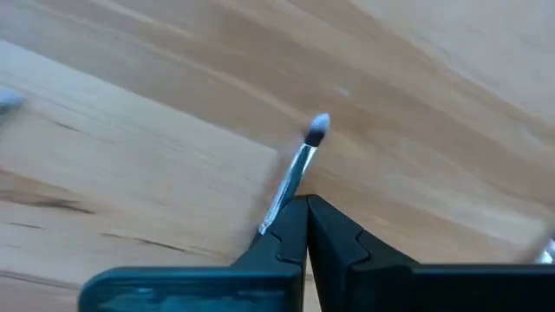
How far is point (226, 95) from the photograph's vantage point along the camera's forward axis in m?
0.093

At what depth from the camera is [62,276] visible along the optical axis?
0.121 meters

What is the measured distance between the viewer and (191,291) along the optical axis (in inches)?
1.37

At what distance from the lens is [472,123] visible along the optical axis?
0.332 feet

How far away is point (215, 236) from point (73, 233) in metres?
0.057

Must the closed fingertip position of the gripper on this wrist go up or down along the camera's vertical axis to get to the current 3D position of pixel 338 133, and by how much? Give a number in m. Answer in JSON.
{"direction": "up", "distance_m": 0.026}

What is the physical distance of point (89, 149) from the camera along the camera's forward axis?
9.9 cm

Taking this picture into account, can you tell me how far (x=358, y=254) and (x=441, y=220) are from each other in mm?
76

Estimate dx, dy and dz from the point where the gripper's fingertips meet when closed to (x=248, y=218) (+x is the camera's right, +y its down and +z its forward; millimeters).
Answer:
(-25, 7, 4)

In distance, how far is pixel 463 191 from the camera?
0.371 feet

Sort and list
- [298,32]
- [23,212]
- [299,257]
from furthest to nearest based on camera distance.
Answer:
[23,212] → [298,32] → [299,257]

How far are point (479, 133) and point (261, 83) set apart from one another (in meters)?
0.082

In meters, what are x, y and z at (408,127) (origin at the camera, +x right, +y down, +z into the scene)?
(0.045, -0.010, 0.101)

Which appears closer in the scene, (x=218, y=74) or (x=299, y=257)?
(x=299, y=257)

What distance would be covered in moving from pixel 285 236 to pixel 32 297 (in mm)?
133

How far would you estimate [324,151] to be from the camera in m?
0.103

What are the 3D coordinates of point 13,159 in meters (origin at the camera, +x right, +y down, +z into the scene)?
(-0.096, 0.001, 0.099)

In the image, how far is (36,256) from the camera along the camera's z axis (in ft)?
0.382

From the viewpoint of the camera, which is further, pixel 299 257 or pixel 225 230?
pixel 225 230

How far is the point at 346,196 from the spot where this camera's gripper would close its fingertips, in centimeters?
1.5

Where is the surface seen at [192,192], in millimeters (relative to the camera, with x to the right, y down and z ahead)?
(-35, 14, 108)

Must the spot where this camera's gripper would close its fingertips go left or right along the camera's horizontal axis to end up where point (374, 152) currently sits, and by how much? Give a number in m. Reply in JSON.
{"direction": "right", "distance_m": 0.023}

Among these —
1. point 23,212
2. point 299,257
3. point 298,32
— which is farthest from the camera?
point 23,212

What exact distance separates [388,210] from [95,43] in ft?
0.392

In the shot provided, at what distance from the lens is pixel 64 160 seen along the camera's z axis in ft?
0.328

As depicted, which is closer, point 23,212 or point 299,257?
point 299,257

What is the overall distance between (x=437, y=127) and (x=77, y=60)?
0.402 ft
